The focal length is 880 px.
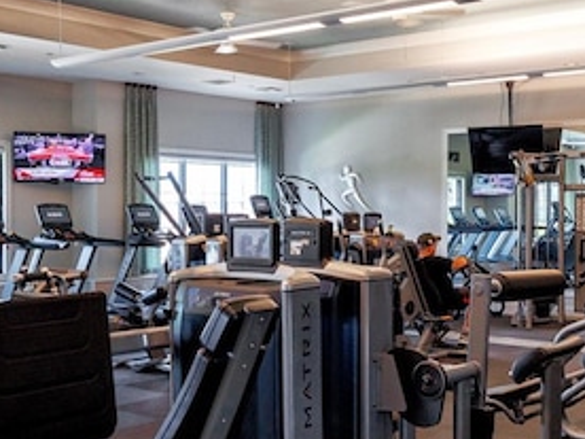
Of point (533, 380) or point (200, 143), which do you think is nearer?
point (533, 380)

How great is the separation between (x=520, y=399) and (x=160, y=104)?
9.09 metres

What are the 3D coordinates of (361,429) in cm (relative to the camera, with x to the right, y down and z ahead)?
(23, 71, 291)

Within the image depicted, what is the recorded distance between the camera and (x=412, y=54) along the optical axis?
1062 cm

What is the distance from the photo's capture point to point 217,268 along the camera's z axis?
9.94 ft

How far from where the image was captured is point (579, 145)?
1476cm

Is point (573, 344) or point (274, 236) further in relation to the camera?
point (573, 344)

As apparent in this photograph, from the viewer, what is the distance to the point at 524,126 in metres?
11.1

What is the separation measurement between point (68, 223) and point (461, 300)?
4.84 metres

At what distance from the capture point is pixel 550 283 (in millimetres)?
3952

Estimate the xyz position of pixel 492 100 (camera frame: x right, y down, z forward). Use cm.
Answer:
(267, -157, 1167)

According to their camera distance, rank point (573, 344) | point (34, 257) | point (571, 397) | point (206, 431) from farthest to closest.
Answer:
1. point (34, 257)
2. point (571, 397)
3. point (573, 344)
4. point (206, 431)

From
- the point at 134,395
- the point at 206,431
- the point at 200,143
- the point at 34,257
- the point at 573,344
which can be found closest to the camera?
the point at 206,431

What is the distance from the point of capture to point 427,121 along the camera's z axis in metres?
12.4

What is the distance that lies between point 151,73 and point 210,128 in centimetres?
227

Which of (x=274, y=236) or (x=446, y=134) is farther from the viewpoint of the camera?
(x=446, y=134)

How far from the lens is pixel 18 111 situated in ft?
36.3

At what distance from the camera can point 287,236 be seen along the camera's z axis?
300cm

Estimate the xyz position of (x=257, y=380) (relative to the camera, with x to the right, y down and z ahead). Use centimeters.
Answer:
(-11, 51, 278)

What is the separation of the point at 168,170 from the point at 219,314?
10217 millimetres

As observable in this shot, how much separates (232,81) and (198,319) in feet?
28.9

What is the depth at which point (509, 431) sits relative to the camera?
534cm

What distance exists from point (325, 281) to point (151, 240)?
25.3ft
